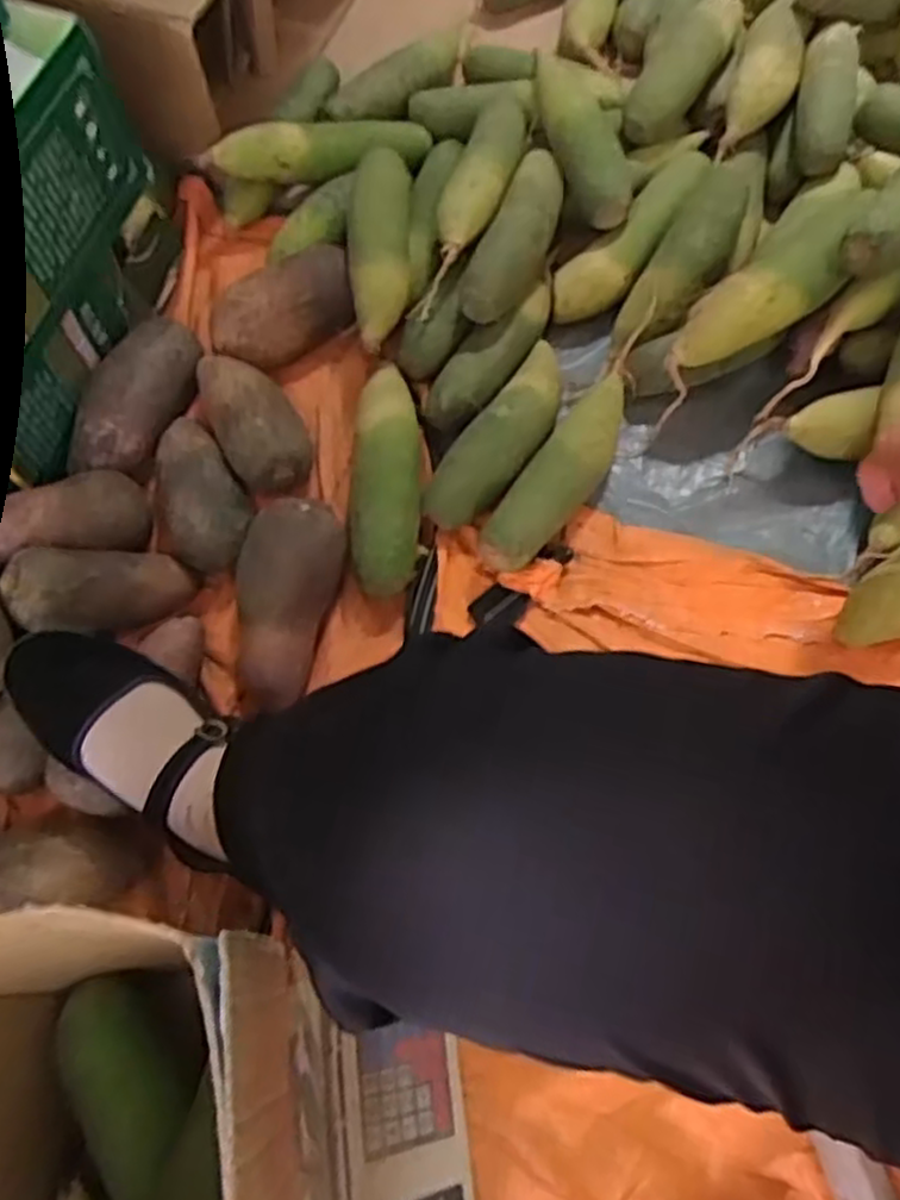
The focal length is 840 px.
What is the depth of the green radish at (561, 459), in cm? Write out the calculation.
Edge pixels: (624, 386), (490, 569)
Actual size: about 19.3 cm
Size in the image = sqrt((624 - 490)^2 + (569 - 386)^2) = 227 px
Depth = focal length * actual size / size in the image = 840 * 19.3 / 227 = 71.4 cm
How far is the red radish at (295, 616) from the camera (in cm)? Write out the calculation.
Edge pixels: (319, 501), (250, 707)
Actual size: about 16.8 cm
Size in the image = sqrt((319 - 250)^2 + (707 - 501)^2) = 217 px
Depth = focal length * actual size / size in the image = 840 * 16.8 / 217 = 65.0 cm
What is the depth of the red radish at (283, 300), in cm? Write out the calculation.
Edge pixels: (214, 351), (348, 275)
Actual size: about 14.0 cm
Size in the image = sqrt((348 - 214)^2 + (351 - 275)^2) = 154 px
Depth = focal length * actual size / size in the image = 840 * 14.0 / 154 = 76.4 cm
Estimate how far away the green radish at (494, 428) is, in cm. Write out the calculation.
Edge pixels: (559, 365), (432, 524)
Actual size: about 17.4 cm
Size in the image = sqrt((559 - 432)^2 + (524 - 365)^2) = 203 px
Depth = focal length * actual size / size in the image = 840 * 17.4 / 203 = 72.0 cm
